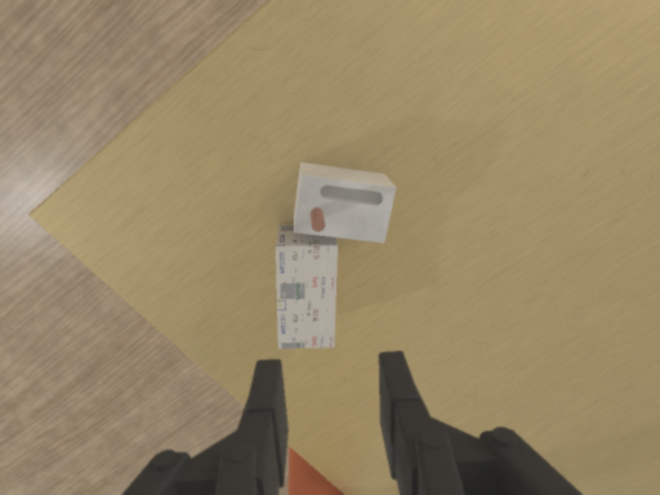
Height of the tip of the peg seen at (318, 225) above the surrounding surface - 3.0 cm
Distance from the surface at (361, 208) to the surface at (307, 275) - 7.6 cm
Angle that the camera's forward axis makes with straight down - 22 deg
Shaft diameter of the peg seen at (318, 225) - 1.1 cm
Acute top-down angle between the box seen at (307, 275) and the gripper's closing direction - 86 deg
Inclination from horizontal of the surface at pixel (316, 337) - 0 deg
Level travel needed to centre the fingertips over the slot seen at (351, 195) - 3.5 cm
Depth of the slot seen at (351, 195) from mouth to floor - 0.8 cm
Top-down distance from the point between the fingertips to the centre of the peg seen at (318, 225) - 2.1 cm
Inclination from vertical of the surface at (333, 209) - 90 deg
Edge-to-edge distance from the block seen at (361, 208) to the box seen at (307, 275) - 0.6 cm
